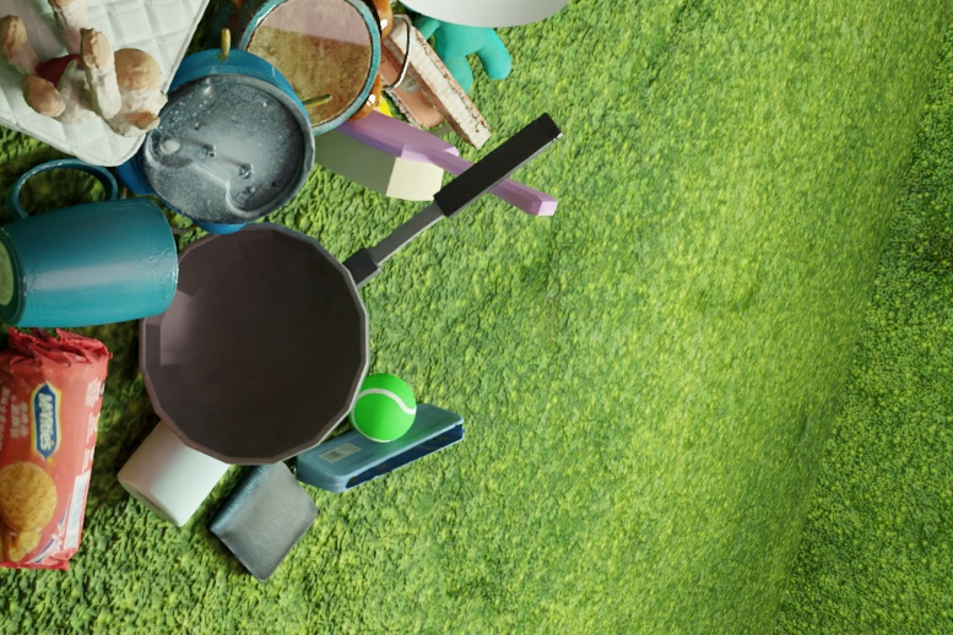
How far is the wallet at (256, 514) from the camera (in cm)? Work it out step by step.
Edge pixels: (295, 476), (232, 553)
Real size across the view ≈ 9.0 cm
Apparent size = sqrt((295 - 232)^2 + (553 - 476)^2) = 99 px
Focal length ≈ 1130 px
Distance from the camera = focal length * real size / apparent size = 1130 * 9.0 / 99 = 102.7 cm
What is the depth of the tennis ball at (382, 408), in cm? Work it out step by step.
Edge pixels: (382, 373), (382, 442)
Real size across the view ≈ 6.6 cm
Apparent size = 442 - 373 = 69 px
Distance from the camera = focal length * real size / apparent size = 1130 * 6.6 / 69 = 108.1 cm
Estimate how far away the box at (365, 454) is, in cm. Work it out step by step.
Edge pixels: (301, 482), (457, 413)
Real size across the view ≈ 16.5 cm
Apparent size = sqrt((457 - 301)^2 + (482 - 413)^2) = 171 px
Distance from the camera = focal length * real size / apparent size = 1130 * 16.5 / 171 = 109.0 cm
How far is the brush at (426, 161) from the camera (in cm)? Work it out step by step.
Edge pixels: (338, 127), (545, 216)
Real size across the view ≈ 17.5 cm
Apparent size = sqrt((545 - 338)^2 + (216 - 127)^2) = 225 px
Distance from the camera = focal length * real size / apparent size = 1130 * 17.5 / 225 = 87.9 cm
